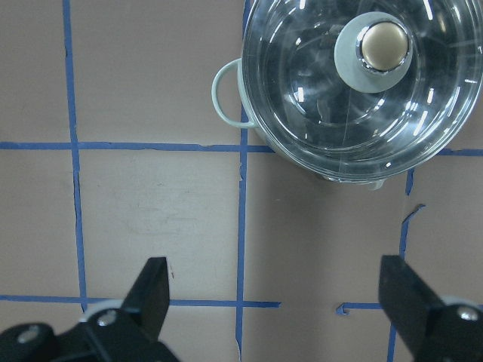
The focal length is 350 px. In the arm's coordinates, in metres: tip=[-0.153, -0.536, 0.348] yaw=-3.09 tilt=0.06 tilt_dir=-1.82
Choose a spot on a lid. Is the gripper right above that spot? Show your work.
Lid: pixel (361, 87)
Going straight down, the gripper lands at: (256, 171)
Gap right in the picture ≈ 0.091 m
Gap up in the picture ≈ 0.095 m
Picture right, in the arm's axes = (cos(yaw), sin(yaw)) = (cos(-3.09), sin(-3.09)) = (-0.999, -0.052)
Picture up, in the arm's axes = (-sin(yaw), cos(yaw)) = (0.052, -0.999)
Move = gap right × picture right + gap up × picture up = 0.091 × (-0.999, -0.052) + 0.095 × (0.052, -0.999) = (-0.086, -0.100) m
Goal = tip + move = (-0.153, -0.536) + (-0.086, -0.100) = (-0.239, -0.636) m
Length of the move = √((-0.086)² + (-0.100)²) = 0.132 m
Lined up (within 0.02 m)? 0.132 ≥ 0.02, so no
